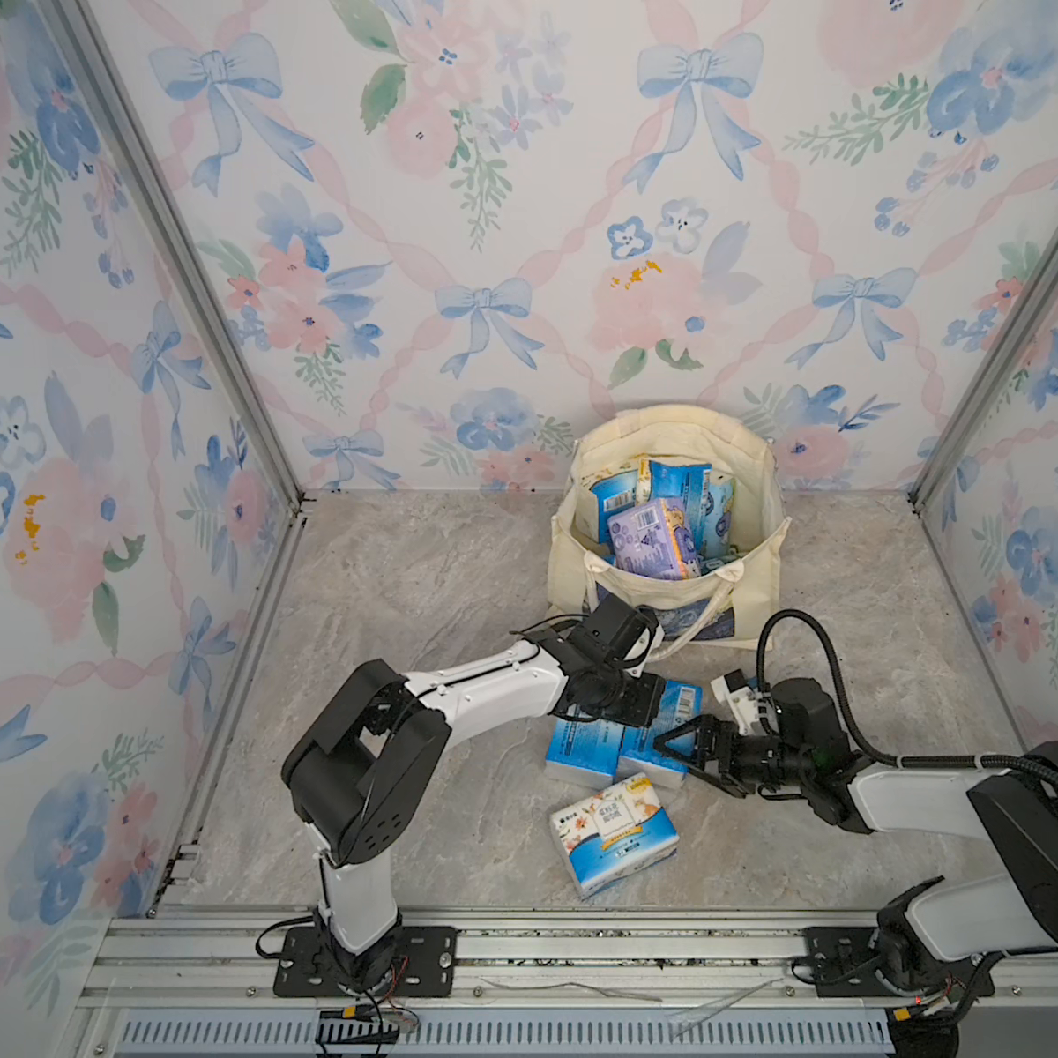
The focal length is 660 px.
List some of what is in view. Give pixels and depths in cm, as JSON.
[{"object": "blue tissue pack barcode", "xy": [667, 482], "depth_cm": 90.4}, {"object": "floral blue tissue pack upright", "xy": [718, 490], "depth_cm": 96.3}, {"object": "blue tissue pack near bag", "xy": [615, 494], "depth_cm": 95.5}]
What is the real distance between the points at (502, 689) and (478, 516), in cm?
67.2
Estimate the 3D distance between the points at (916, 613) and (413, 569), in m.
0.838
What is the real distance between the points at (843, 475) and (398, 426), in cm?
82.9
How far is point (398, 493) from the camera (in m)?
1.250
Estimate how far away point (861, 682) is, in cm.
99.9
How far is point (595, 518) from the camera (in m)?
0.957
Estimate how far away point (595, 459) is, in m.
0.945
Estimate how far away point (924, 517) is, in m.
1.269
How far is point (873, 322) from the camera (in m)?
1.010
